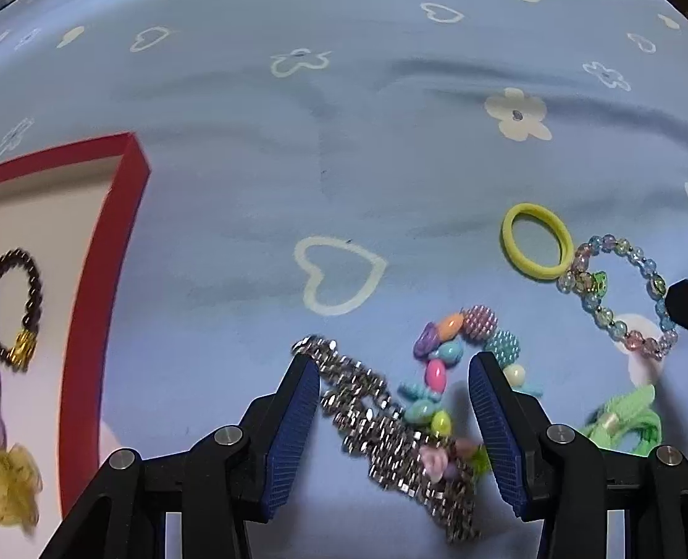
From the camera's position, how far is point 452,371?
13.2 cm

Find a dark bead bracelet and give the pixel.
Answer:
[11,306]

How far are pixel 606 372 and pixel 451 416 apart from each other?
70 millimetres

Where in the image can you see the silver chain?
(388,424)

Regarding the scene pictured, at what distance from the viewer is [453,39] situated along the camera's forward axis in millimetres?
225

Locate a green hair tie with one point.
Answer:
(628, 417)

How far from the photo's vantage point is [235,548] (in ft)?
0.166

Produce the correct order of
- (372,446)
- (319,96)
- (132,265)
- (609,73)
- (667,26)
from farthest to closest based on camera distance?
(667,26), (609,73), (319,96), (132,265), (372,446)

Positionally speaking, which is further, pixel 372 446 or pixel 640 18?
pixel 640 18

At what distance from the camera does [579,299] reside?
14.2 cm

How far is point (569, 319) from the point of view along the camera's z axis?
0.455ft

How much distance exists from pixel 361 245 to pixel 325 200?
28 mm

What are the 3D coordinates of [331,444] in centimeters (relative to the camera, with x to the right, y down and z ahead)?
(-0.5, 5.7, 12.3)

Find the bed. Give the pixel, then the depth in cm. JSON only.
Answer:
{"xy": [388, 102], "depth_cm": 19.3}

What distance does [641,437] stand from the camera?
11.0 cm

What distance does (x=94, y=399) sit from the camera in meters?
0.129

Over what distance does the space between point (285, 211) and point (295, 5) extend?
205mm

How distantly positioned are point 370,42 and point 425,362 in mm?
207

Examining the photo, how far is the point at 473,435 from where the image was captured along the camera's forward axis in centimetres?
12.1

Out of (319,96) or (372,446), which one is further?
(319,96)

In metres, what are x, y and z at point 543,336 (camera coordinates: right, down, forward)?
(0.079, 0.024, 0.136)

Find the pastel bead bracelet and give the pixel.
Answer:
[449, 368]

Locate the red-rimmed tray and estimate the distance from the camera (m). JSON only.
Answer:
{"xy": [131, 188], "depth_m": 0.164}
